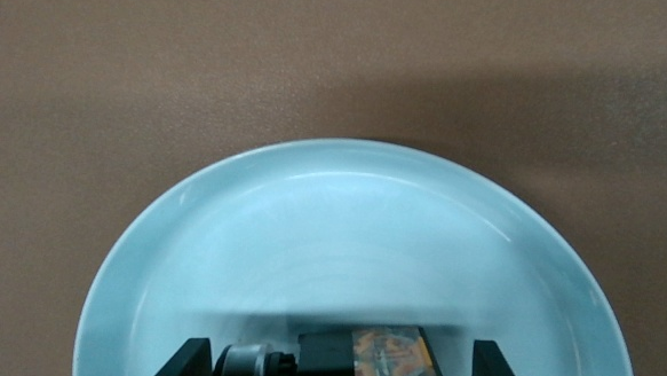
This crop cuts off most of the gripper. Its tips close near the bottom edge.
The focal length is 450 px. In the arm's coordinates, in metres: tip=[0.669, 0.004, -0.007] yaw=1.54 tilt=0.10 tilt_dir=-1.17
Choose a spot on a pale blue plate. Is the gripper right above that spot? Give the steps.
Pale blue plate: at (286, 240)
Going straight down, the gripper lands at: (341, 364)
Offset right in the picture ≈ -0.015 m
Offset up in the picture ≈ 0.051 m
Picture right, in the arm's axes = (cos(yaw), sin(yaw)) = (cos(1.54), sin(1.54)) = (0.031, 1.000)
Picture up, in the arm's axes = (-sin(yaw), cos(yaw)) = (-1.000, 0.031)
Move = offset right × picture right + offset up × picture up = -0.015 × (0.031, 1.000) + 0.051 × (-1.000, 0.031) = (-0.051, -0.013) m
Goal = tip + move = (0.669, 0.004) + (-0.051, -0.013) = (0.618, -0.009) m
Length of the move = √((-0.051)² + (-0.013)²) = 0.053 m
Lined up (within 0.02 m)? 0.053 ≥ 0.02, so no
